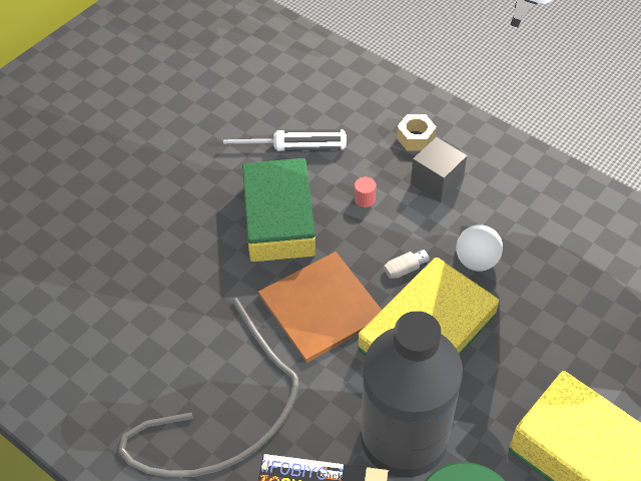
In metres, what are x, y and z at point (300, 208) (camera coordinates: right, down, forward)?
(-0.017, -0.027, 0.818)

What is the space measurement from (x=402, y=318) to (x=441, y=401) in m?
0.064

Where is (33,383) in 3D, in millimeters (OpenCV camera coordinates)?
(-229, 114, 758)

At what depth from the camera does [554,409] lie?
69.1 centimetres

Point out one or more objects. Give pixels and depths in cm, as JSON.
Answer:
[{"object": "screwdriver", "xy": [301, 140], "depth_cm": 88.7}, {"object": "tile", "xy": [319, 306], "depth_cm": 78.9}, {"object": "sponge", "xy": [587, 438], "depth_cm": 67.7}, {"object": "nut", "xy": [416, 125], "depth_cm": 91.1}]

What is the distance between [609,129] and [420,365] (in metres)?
1.520

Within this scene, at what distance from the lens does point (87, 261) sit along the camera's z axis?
82.9 cm

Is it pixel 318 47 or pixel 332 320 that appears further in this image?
pixel 318 47

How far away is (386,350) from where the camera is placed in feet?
2.038

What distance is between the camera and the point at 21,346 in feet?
2.555

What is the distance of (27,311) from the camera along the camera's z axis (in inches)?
31.46

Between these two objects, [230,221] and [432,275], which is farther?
[230,221]

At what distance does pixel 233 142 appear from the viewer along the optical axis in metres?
0.896

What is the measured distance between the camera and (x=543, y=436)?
67.8cm

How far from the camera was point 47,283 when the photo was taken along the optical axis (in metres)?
0.816

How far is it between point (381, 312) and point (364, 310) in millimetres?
26

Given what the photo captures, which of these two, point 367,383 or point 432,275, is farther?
point 432,275

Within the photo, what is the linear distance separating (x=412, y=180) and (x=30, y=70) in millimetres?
414
